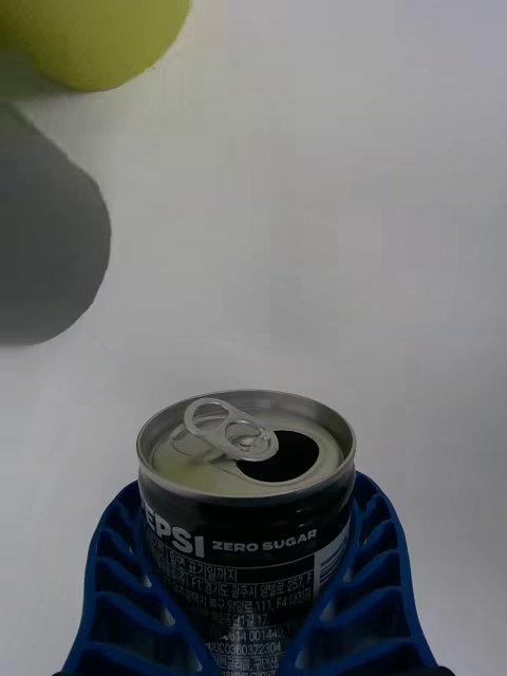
**Question:** Please determine how far apart the surface at (223,164) and the surface at (221,286) are. Tell me briefly.
**Answer:** About 0.089 m.

**Question:** Let me know the depth of the surface at (186,223). Tell me briefly.
**Answer:** 0.299 m from the camera.

**Question:** Distance, the surface at (30,368) to the surface at (488,566)? Tell me briefly.
**Answer:** Straight line: 0.336 m.

**Question:** Given the surface at (488,566) and the surface at (221,286), return the one farther from the camera. Answer in a sentence.
**Answer:** The surface at (221,286) lies farther out.

**Question:** Where along the depth axis is the surface at (223,164), counting from the camera? Tell me briefly.
**Answer:** Approximately 0.295 m.

**Question:** For the log: distance between the surface at (413,343) and the surface at (490,207)? Tell me briefly.
**Answer:** Around 0.094 m.

**Question:** Give me the range from the camera to the surface at (30,368). Tell me briefly.
**Answer:** About 0.324 m.

**Question:** What distance separates the surface at (490,207) from the camera? Answer in a sentence.
**Answer:** It's roughly 0.247 m from the lens.

